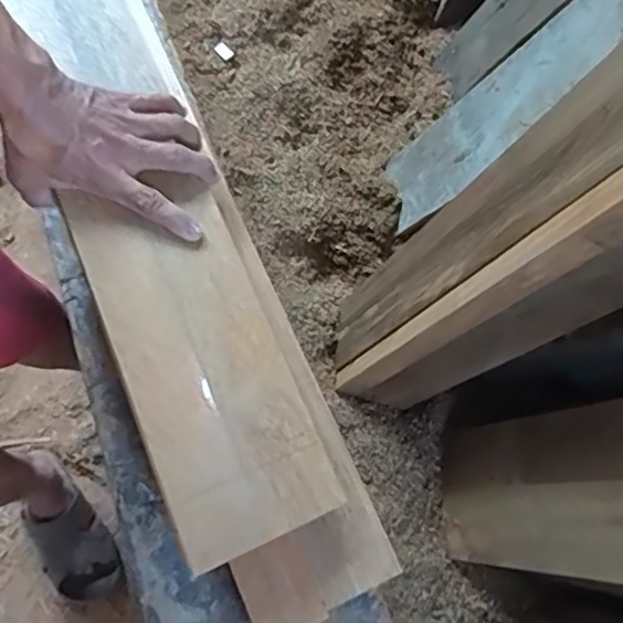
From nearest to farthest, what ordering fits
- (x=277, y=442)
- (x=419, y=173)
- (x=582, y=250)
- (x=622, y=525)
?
(x=277, y=442) < (x=582, y=250) < (x=622, y=525) < (x=419, y=173)

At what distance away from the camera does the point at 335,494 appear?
47.1cm

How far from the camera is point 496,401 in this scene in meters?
0.972

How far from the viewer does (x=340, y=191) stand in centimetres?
107.8

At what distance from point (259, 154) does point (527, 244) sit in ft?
2.042

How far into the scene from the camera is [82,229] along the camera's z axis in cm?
49.9

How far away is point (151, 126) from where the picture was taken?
0.518m

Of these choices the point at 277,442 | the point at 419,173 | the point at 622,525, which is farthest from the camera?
the point at 419,173

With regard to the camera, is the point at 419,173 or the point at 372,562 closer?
the point at 372,562

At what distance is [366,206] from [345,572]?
705 mm

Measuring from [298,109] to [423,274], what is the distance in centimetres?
47.6

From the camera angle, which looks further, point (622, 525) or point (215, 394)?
point (622, 525)

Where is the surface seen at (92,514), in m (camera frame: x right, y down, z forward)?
(-0.370, 0.342, 1.080)

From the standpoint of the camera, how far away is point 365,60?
1132mm

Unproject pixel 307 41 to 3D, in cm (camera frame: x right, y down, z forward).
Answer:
(-0.7, -49.0, 111.6)

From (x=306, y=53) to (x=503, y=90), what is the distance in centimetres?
45.1

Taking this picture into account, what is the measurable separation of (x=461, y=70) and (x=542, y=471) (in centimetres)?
62.1

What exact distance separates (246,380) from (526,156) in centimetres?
36.6

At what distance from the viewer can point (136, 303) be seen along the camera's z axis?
0.487 m

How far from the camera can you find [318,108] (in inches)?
43.23

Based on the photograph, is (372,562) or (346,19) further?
(346,19)

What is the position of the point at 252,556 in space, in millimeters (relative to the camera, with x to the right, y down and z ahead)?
(-45, 187, 483)

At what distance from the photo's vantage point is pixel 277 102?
110.7 cm
